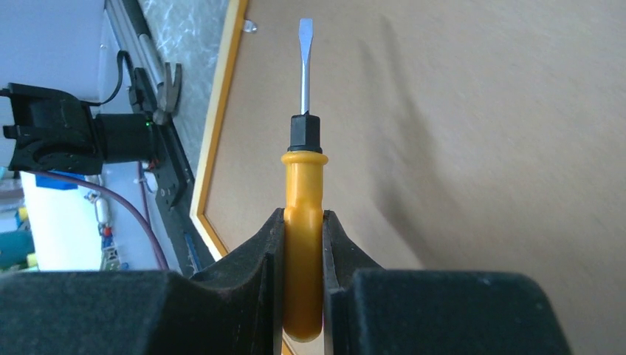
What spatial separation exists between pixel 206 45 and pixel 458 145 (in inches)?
10.47

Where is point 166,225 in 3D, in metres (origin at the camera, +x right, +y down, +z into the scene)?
(-0.213, 0.069, 0.446)

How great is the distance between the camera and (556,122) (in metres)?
0.111

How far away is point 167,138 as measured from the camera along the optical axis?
1.310ft

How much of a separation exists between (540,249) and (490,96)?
6.1 centimetres

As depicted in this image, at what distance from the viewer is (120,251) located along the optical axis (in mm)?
709

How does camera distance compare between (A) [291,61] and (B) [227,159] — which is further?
(B) [227,159]

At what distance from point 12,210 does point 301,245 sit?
2902 mm

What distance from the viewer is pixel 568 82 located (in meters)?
0.107

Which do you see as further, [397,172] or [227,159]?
[227,159]

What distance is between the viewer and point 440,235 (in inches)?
5.86

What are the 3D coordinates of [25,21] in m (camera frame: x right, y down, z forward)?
(-0.471, -0.247, 0.510)

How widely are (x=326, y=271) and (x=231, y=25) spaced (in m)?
0.241

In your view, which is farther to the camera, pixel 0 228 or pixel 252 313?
pixel 0 228

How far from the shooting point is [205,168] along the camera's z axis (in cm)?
32.4

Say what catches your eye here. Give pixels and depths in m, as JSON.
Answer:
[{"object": "orange-handled screwdriver", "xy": [303, 222], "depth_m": 0.120}]

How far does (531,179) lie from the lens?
11.9cm

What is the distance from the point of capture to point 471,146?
133 millimetres
